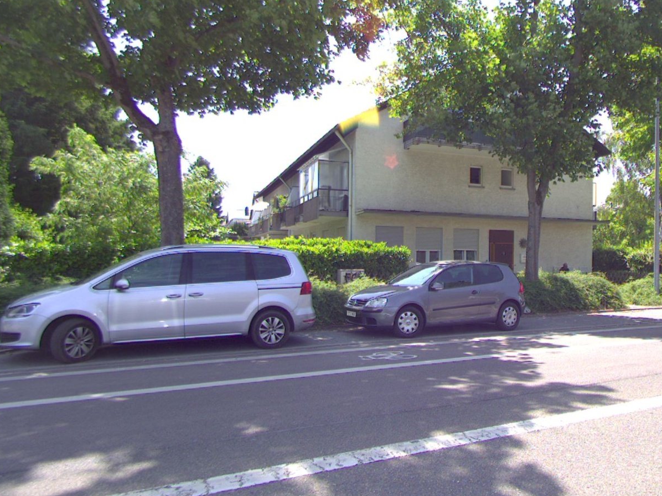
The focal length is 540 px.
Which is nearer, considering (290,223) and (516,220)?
(516,220)

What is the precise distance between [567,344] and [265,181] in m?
34.7

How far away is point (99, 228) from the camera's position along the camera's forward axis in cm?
1482

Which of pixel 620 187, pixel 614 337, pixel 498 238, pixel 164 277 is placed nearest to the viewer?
pixel 164 277

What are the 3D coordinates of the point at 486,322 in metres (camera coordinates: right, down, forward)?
(3.61, 1.65, 12.24)

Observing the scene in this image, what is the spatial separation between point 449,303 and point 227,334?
435 centimetres

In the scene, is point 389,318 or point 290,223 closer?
point 389,318

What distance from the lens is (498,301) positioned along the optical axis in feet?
37.7

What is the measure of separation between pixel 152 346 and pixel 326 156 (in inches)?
586

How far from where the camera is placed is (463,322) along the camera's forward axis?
40.3ft

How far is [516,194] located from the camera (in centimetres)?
2423

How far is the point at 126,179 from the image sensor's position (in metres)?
15.1

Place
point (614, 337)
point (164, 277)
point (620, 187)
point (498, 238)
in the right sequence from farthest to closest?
point (620, 187), point (498, 238), point (614, 337), point (164, 277)

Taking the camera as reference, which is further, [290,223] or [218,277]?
[290,223]

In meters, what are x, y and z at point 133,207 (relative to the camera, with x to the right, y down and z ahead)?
(-5.54, -1.13, 16.49)

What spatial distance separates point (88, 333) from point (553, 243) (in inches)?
844

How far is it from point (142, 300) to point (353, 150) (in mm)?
14794

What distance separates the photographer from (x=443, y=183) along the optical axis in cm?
2328

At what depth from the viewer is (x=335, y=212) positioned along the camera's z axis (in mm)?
23410

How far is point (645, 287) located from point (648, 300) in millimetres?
885

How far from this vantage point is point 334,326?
11541 mm

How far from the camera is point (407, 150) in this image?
75.1 ft

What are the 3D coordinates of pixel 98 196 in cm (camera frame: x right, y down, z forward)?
(-631, -136, 1611)
